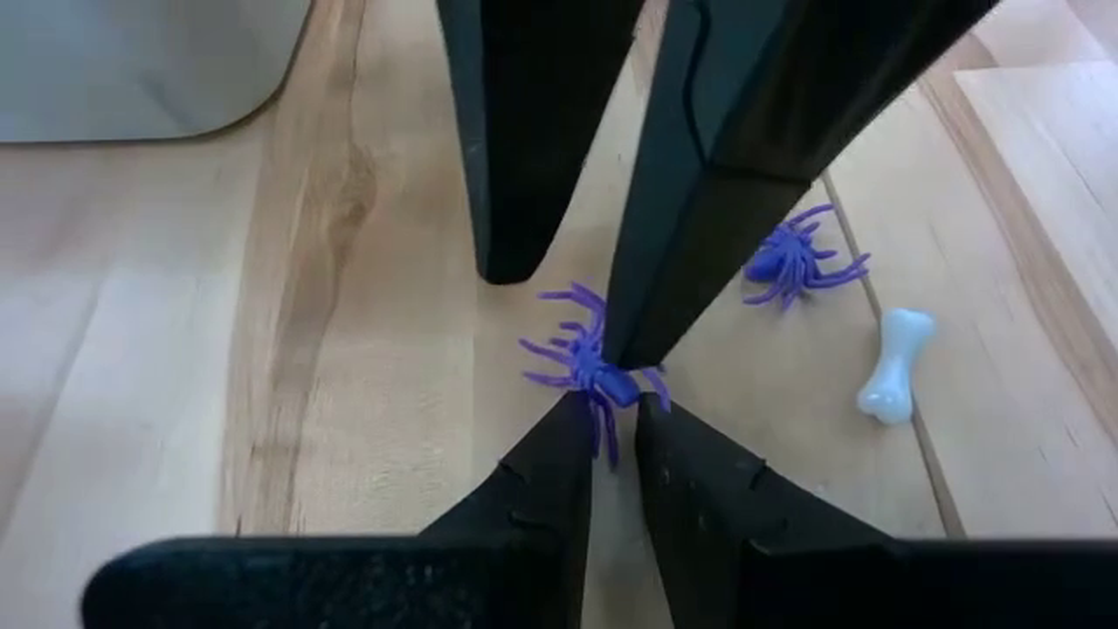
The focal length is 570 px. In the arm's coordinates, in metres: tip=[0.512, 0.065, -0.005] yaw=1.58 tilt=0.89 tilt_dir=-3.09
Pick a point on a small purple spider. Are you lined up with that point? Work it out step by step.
Small purple spider: at (587, 364)
Spot straight below the gripper: (616, 418)
Gap right in the image ≈ -0.006 m
Gap up in the image ≈ 0.012 m
Image right, in the arm's axes = (cos(yaw), sin(yaw)) = (cos(1.58), sin(1.58)) = (-0.009, 1.000)
Image up, in the arm's axes = (-sin(yaw), cos(yaw)) = (-1.000, -0.009)
Move = gap right × image right + gap up × image up = -0.006 × (-0.009, 1.000) + 0.012 × (-1.000, -0.009) = (-0.012, -0.006) m
Goal = tip + move = (0.512, 0.065) + (-0.012, -0.006) = (0.500, 0.059) m
Distance to move = √((-0.012)² + (-0.006)²) = 0.013 m
Lined up (within 0.02 m)? 0.013 < 0.02, so yes
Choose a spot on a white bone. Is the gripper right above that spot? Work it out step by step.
White bone: at (891, 364)
Spot straight below the gripper: (616, 418)
Gap right in the image ≈ 0.054 m
Gap up in the image ≈ 0.010 m
Image right, in the arm's axes = (cos(yaw), sin(yaw)) = (cos(1.58), sin(1.58)) = (-0.009, 1.000)
Image up, in the arm's axes = (-sin(yaw), cos(yaw)) = (-1.000, -0.009)
Move = gap right × image right + gap up × image up = 0.054 × (-0.009, 1.000) + 0.010 × (-1.000, -0.009) = (-0.010, 0.054) m
Goal = tip + move = (0.512, 0.065) + (-0.010, 0.054) = (0.502, 0.119) m
Distance to move = √((-0.010)² + 0.054²) = 0.055 m
Lined up (within 0.02 m)? 0.055 ≥ 0.02, so no
